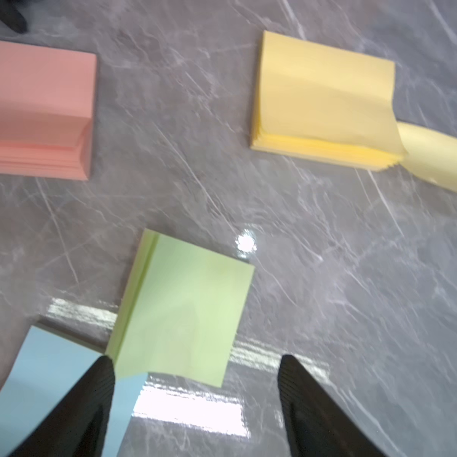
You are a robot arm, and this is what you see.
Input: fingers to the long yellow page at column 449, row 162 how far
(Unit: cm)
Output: 24
